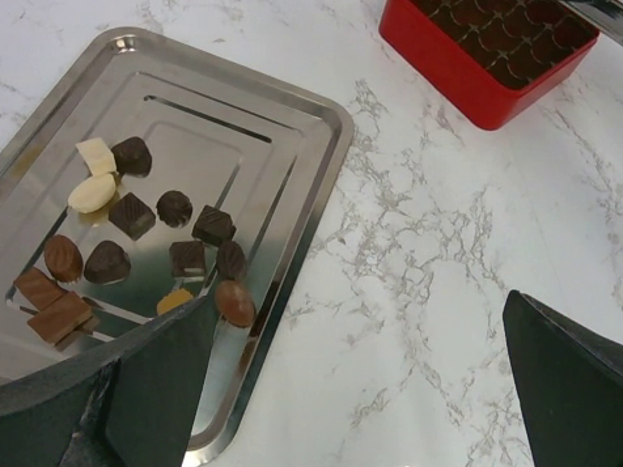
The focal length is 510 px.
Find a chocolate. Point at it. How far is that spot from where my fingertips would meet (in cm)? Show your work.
Where the fingertips would meet: at (356, 309), depth ≈ 14.9 cm
Chocolate: at (132, 216), depth ≈ 40.4 cm
Forward = object depth - fingertip depth = 40.4 - 14.9 = 25.5 cm
Right of the fingertips ≈ -18.0 cm
Down from the fingertips ≈ -4.1 cm
Distance = sqrt(forward^2 + right^2 + down^2) = sqrt(25.5^2 + (-18.0)^2 + (-4.1)^2) = 31.5 cm
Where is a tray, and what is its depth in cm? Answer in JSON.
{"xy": [254, 145], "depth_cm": 47.6}
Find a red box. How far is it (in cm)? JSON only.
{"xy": [463, 17], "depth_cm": 55.1}
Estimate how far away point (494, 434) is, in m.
0.407
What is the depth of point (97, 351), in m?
0.102
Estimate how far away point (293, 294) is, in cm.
42.2
